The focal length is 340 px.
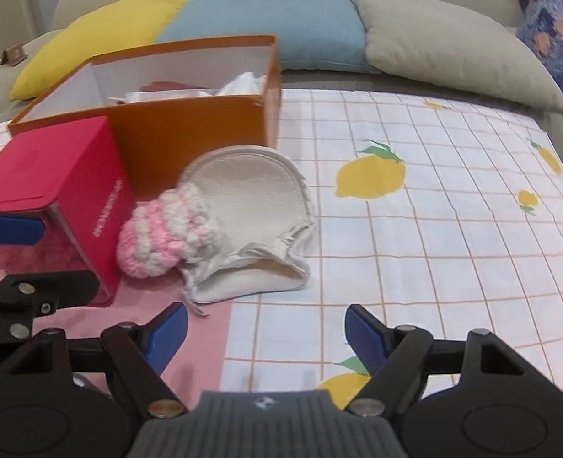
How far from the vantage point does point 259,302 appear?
10.36 inches

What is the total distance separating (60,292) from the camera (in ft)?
0.406

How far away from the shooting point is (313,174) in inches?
14.71

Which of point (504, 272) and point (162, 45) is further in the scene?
point (162, 45)

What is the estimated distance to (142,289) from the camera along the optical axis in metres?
0.271

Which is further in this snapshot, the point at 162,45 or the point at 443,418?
the point at 162,45

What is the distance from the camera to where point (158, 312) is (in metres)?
0.256

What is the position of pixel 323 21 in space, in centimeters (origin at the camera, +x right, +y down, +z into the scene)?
(8.0, -37.6, 54.1)

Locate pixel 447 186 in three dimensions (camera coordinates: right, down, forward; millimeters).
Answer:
(189, -48, 356)

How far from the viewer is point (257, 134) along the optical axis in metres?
0.284

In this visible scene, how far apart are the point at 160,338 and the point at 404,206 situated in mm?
288

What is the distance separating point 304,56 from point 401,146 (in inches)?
10.08

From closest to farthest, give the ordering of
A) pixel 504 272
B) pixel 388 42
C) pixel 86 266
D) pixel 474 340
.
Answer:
pixel 474 340 → pixel 86 266 → pixel 504 272 → pixel 388 42

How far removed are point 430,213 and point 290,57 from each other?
0.376 meters

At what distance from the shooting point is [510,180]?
0.365 meters

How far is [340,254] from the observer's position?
29.4 cm

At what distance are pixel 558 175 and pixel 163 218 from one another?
0.529 meters

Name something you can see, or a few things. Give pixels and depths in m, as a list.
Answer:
- lemon-print tablecloth (433, 218): 0.322 m
- pink mat (204, 332): 0.245 m
- red lidded box (49, 167): 0.203 m
- open orange box (200, 131): 0.282 m
- cream drawstring pouch (254, 190): 0.310 m
